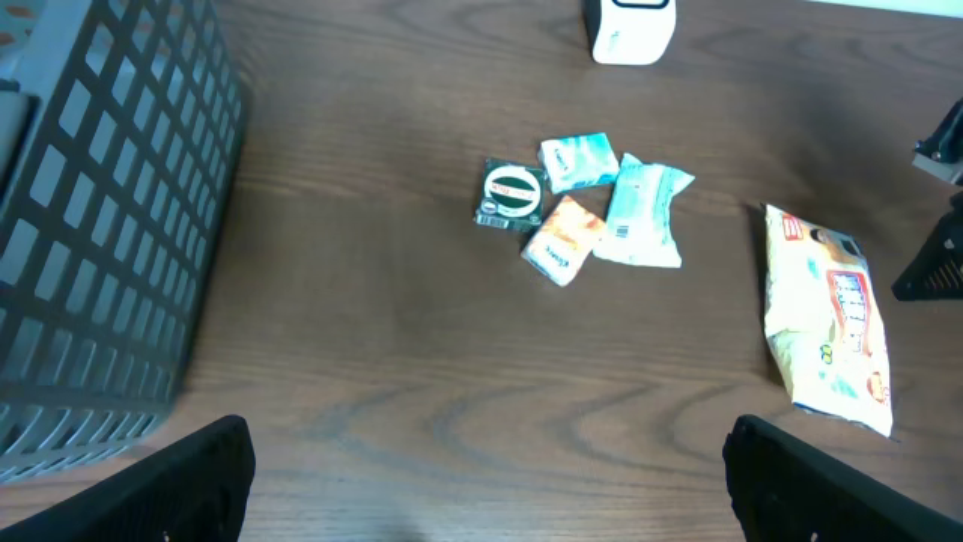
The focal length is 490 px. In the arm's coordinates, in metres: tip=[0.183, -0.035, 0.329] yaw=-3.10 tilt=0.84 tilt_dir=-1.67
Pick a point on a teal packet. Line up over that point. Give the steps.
Teal packet: at (577, 157)
Spot straight below the gripper: (423, 457)
Error right in the picture: about 0.140 m
Error up in the picture: about 0.285 m
Picture right, in the arm's axes = (cos(yaw), sin(yaw)) = (cos(-3.10), sin(-3.10)) = (-0.999, -0.042)
Picture up, in the arm's axes = (-sin(yaw), cos(yaw)) = (0.042, -0.999)
Move = error right * picture right + error up * picture up = 0.140 * (-0.999, -0.042) + 0.285 * (0.042, -0.999) = (-0.128, -0.291) m
Goal = tip + move = (0.183, -0.035) + (-0.128, -0.291) = (0.055, -0.326) m
Distance to move = sqrt((-0.128)^2 + (-0.291)^2) = 0.318 m
Lined up already (within 0.02 m)? 0.318 >= 0.02, so no
